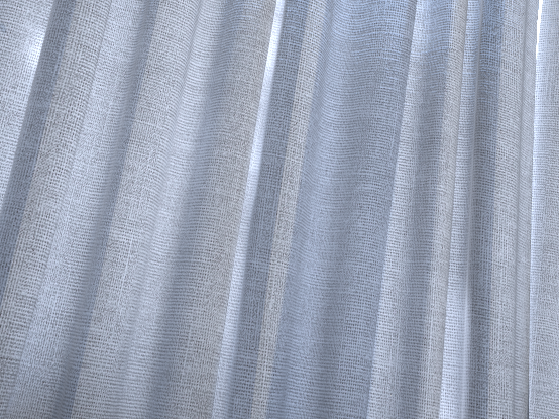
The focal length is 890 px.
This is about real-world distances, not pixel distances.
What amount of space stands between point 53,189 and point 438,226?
544 millimetres

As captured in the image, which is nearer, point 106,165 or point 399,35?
point 106,165

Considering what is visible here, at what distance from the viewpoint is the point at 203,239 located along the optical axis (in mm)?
1213

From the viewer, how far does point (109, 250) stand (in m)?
1.17

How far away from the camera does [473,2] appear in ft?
4.83

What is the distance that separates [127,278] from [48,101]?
25cm

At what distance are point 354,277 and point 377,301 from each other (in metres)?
0.05

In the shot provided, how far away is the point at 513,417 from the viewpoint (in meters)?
1.33

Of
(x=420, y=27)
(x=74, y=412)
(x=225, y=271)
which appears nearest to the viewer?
(x=74, y=412)

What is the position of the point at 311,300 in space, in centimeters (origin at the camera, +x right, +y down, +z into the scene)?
(5, 13, 130)

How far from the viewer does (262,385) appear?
1204mm

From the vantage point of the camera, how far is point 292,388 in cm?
126

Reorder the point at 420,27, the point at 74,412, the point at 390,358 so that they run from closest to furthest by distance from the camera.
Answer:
1. the point at 74,412
2. the point at 390,358
3. the point at 420,27

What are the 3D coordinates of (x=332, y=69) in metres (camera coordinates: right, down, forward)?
(0.08, -0.22, 1.36)

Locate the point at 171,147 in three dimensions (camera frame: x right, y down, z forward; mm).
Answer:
(-152, -86, 1255)

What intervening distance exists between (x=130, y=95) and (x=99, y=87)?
54 millimetres

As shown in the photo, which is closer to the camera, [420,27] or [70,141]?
[70,141]

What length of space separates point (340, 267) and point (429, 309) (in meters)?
0.14

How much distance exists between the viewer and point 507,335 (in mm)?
1332

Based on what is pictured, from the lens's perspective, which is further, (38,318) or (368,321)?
(368,321)

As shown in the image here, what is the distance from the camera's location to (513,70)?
4.65ft

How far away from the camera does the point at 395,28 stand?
4.43 ft

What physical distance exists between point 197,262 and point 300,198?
0.18 m
